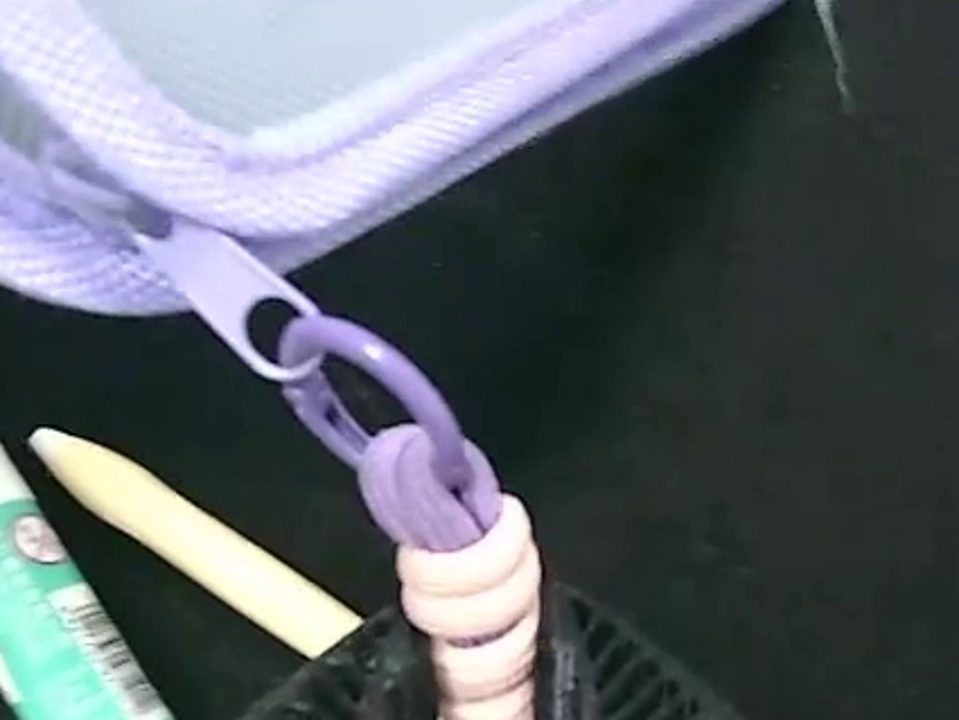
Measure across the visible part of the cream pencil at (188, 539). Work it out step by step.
Real size ≈ 1.1 cm
Opposite edges: (171, 565), (207, 512)
Apparent size = √((207 − 171)² + (565 − 512)²) = 64 px
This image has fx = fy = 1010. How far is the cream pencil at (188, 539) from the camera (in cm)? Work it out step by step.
Distance from the camera = focal length × real size / apparent size = 1010 × 1.1 / 64 = 17.4 cm
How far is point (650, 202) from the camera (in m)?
0.225
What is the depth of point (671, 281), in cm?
22.3
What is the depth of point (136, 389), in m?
0.191
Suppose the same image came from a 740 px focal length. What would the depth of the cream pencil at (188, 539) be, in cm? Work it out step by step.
Distance from the camera = focal length × real size / apparent size = 740 × 1.1 / 64 = 12.7 cm
